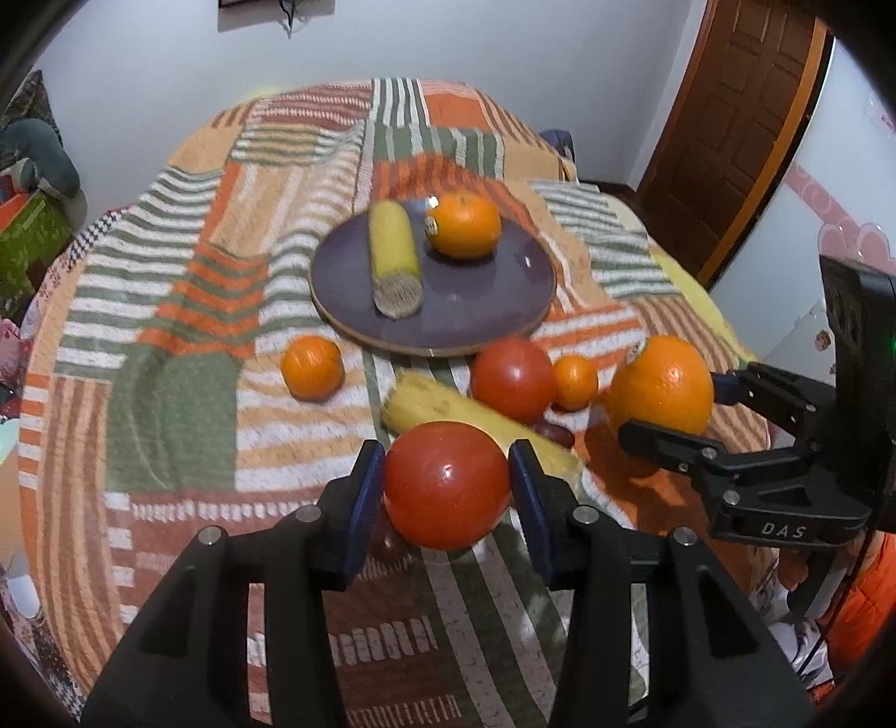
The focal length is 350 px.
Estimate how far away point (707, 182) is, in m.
1.327
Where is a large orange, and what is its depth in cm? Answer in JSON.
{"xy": [661, 387], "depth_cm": 14.1}
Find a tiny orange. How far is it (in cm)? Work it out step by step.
Location: (575, 382)
Edge pixels: (575, 354), (575, 412)
Apparent span = 412 − 354 = 58 px
Real span ≈ 3.5 cm
Distance = focal length × real span / apparent span = 350 × 3.5 / 58 = 21.1 cm
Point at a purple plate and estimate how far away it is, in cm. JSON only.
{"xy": [476, 314], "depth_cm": 24.5}
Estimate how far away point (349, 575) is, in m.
0.066
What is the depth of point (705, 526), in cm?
14.3
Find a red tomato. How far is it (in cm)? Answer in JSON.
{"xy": [447, 485], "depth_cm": 10.0}
